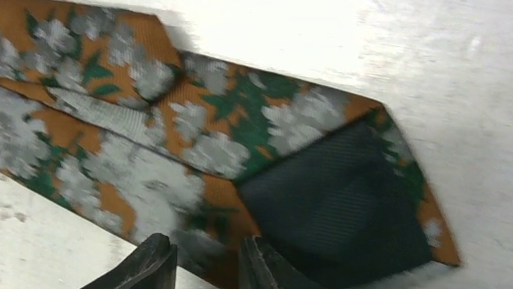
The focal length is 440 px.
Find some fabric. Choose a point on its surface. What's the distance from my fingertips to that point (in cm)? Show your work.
Where the fingertips would meet: pixel (205, 242), depth ≈ 14.9 cm
Fabric: pixel (124, 123), depth ≈ 15.8 cm
Ahead = object depth - fingertip depth = 15.8 - 14.9 = 0.9 cm
Right of the fingertips ≈ -2.9 cm
Down from the fingertips ≈ -4.2 cm
Straight-line distance = √(ahead² + right² + down²) = √(0.9² + (-2.9)² + (-4.2)²) = 5.2 cm
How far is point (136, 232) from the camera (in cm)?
16.3
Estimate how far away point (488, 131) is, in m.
0.126
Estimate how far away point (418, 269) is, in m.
0.137
